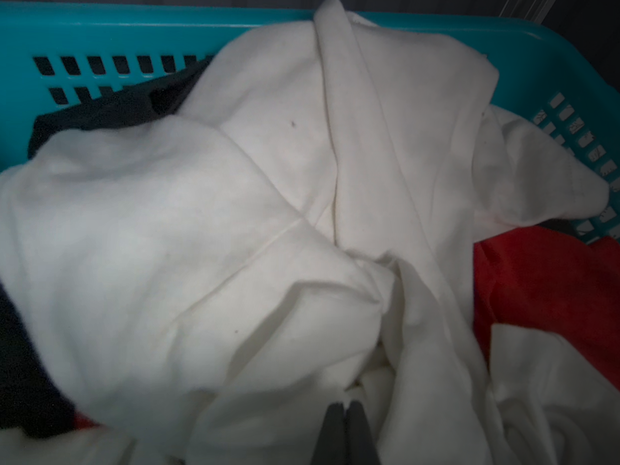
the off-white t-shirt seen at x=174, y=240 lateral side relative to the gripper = left
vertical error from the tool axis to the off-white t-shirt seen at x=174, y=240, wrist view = 4.0 cm up
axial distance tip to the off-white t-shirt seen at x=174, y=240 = 2.7 cm
